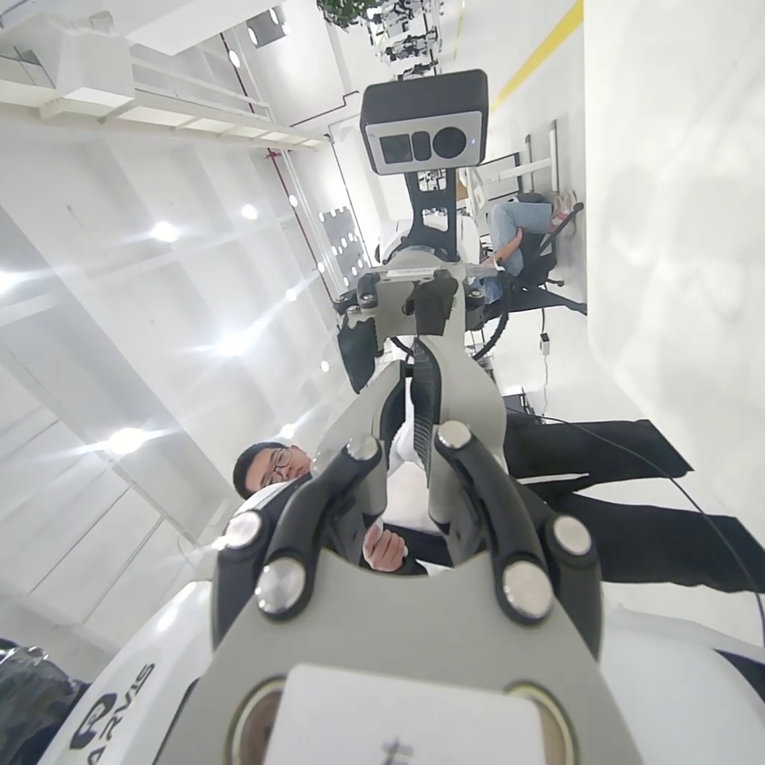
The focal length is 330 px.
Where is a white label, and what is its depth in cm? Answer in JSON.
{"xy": [336, 716], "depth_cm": 4.7}
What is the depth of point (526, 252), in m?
2.389
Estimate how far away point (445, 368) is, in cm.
10.5
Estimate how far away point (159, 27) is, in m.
3.843
